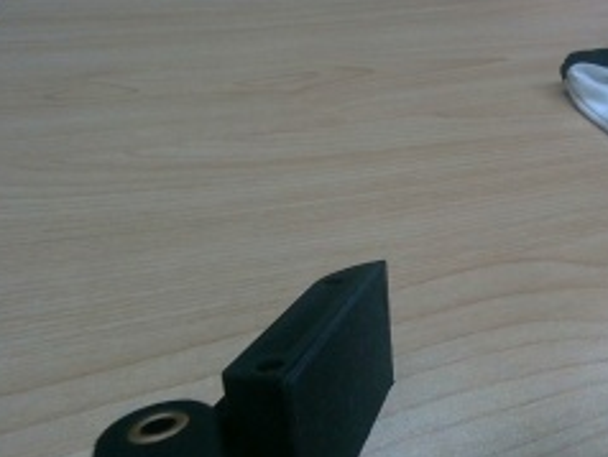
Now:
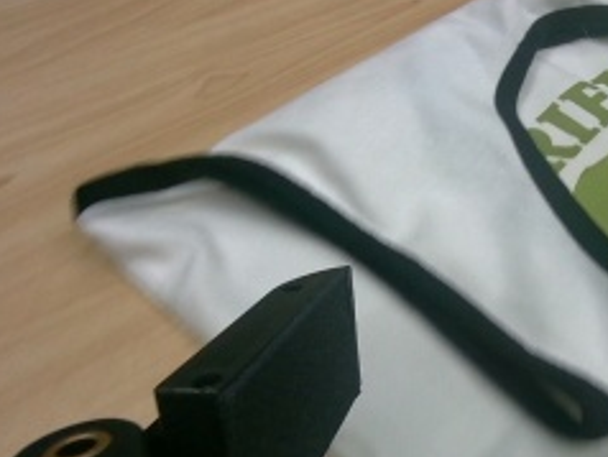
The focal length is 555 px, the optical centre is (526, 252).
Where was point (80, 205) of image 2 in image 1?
[569, 63]
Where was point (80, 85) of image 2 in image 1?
[535, 28]
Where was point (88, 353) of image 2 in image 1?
[564, 132]
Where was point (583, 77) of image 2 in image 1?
out of view
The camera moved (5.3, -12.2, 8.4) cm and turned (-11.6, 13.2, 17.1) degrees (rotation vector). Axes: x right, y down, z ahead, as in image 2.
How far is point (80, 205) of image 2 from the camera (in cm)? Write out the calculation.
Match in image 1: (569, 63)
Lens distortion: small
Without the rotation = (569, 63) rotated by (11.6, -13.2, -17.1) degrees = (357, -63)
Shift in x = 357 - 80 = 277 px
Pixels from centre = 357 - 526 = -169 px
Depth = (focal length · move right - pixels from centre · move ahead) / shift = (555 · 5.3 - (-169) · 8.4) / 277 = (2941.5 - (-1419.6)) / 277 = 4361.1 / 277 = 15.7 cm
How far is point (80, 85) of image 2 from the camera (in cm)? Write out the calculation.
Match in image 1: (535, 28)
Lens distortion: small
Without the rotation = (535, 28) rotated by (11.6, -13.2, -17.1) degrees = (304, -98)
Shift in x = 304 - 80 = 224 px
Pixels from centre = 304 - 526 = -222 px
Depth = (focal length · move right - pixels from centre · move ahead) / shift = (555 · 5.3 - (-222) · 8.4) / 224 = (2941.5 - (-1864.8)) / 224 = 4806.3 / 224 = 21.5 cm
